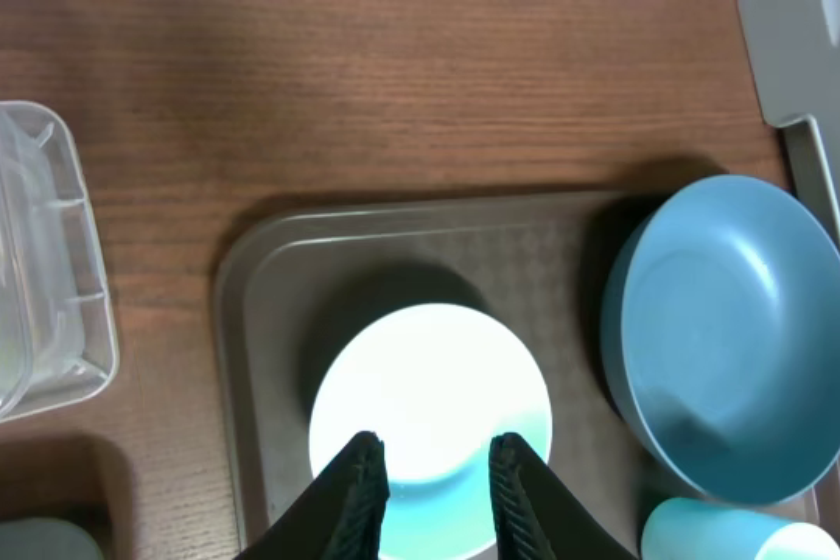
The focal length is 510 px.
The light-blue bowl seen at x=733, y=333 is to the right of the end effector, true? Answer yes or no.
Answer:
Yes
The light-blue bowl seen at x=733, y=333: how far in front of the fingers, along the direction the hand points? No need to be exact.
Answer:
About 240 mm.
